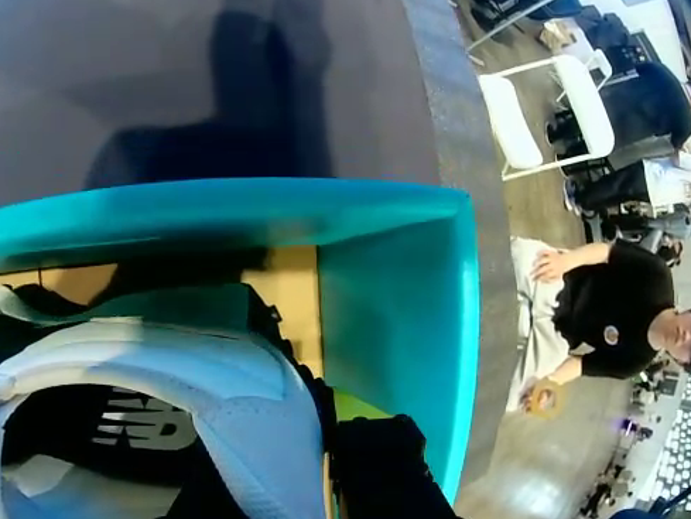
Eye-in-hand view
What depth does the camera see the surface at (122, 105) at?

~15.8 centimeters

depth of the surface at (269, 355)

~8.9 centimeters

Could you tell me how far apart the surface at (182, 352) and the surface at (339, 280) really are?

~11.7 centimeters

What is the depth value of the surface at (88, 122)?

~14.5 centimeters

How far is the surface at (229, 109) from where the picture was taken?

~19.5 centimeters

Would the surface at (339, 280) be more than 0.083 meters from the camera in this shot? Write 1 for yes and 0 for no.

1

